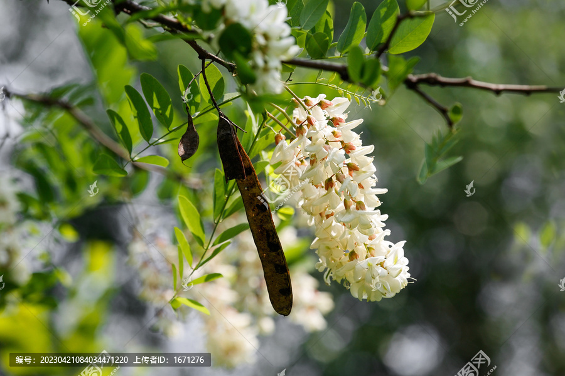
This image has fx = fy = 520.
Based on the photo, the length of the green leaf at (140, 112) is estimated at three centimetres.
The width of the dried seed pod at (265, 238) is one centimetre.
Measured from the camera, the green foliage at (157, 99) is twenty-five centimetres away.
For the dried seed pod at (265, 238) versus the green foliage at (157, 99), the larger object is the dried seed pod.
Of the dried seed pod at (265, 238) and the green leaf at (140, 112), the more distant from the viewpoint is the green leaf.
